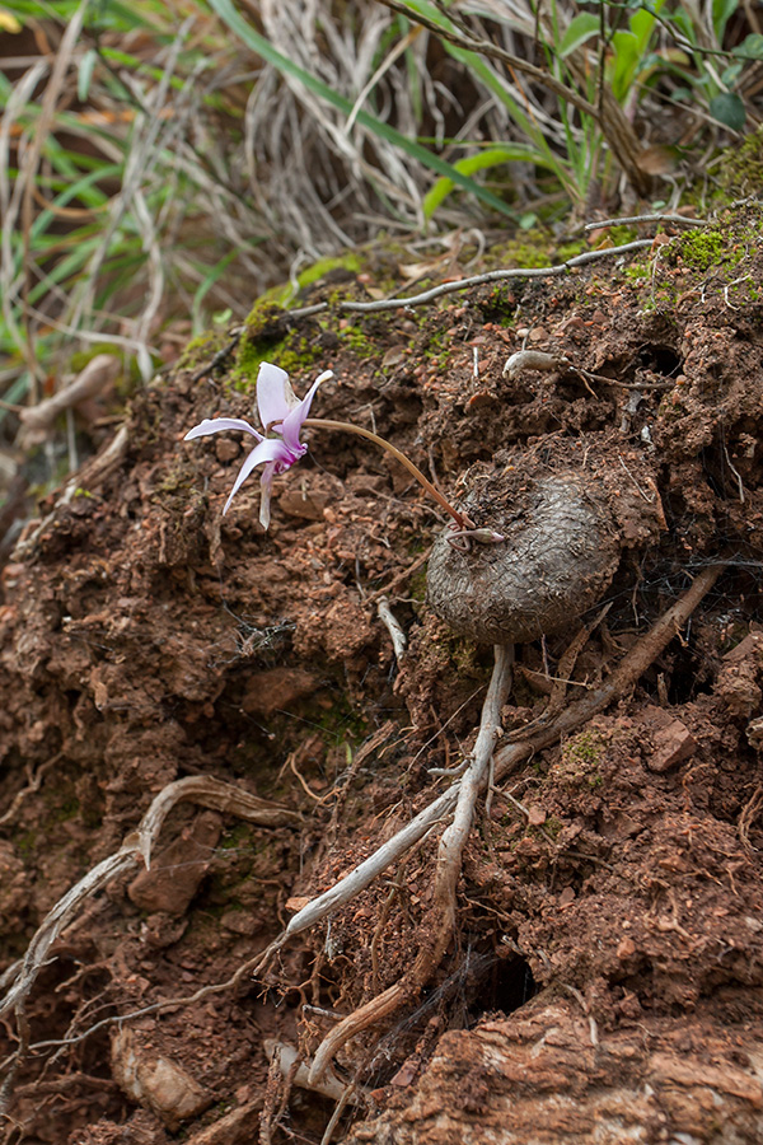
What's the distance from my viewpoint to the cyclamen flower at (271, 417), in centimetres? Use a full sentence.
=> The cyclamen flower at (271, 417) has a depth from the camera of 25.3 centimetres.
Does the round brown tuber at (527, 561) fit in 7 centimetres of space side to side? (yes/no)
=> Yes.
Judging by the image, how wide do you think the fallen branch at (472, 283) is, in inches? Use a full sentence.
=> A gripper closing on the fallen branch at (472, 283) needs an opening of about 0.1 inches.
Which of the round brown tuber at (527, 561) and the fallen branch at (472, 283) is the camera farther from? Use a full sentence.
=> As for the round brown tuber at (527, 561) and the fallen branch at (472, 283), the farther away is the fallen branch.
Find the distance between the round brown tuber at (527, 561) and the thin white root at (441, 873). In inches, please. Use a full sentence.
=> Between the round brown tuber at (527, 561) and the thin white root at (441, 873), the distance is 2.9 inches.
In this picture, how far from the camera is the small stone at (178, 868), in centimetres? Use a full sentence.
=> From the lens, the small stone at (178, 868) is about 31.4 centimetres away.
